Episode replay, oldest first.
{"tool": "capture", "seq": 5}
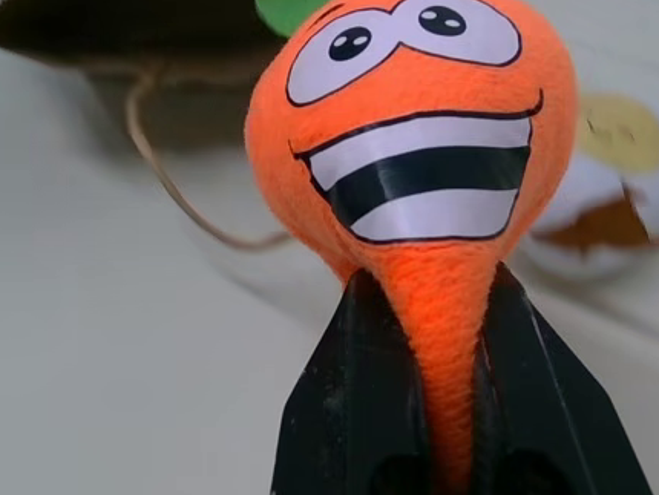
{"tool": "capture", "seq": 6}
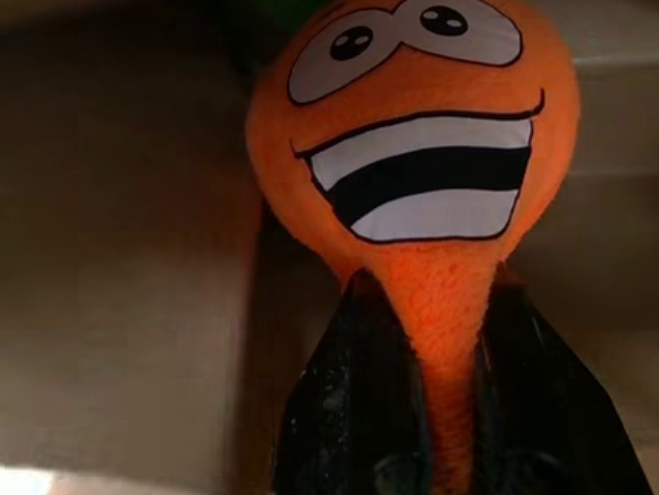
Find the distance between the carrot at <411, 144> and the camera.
I'd say 84 millimetres.
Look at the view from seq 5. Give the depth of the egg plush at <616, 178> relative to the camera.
192 millimetres, roughly.
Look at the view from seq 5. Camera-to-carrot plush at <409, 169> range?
Close to 81 millimetres.
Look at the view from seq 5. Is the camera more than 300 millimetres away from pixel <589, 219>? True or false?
False.
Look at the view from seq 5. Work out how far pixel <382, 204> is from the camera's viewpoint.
Somewhere near 81 millimetres.
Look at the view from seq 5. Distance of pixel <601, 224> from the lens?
It's about 191 millimetres away.
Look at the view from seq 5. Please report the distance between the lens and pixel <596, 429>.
That's 61 millimetres.
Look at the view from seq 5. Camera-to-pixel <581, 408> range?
It's 62 millimetres away.
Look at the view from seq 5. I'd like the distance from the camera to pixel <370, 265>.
About 82 millimetres from the camera.
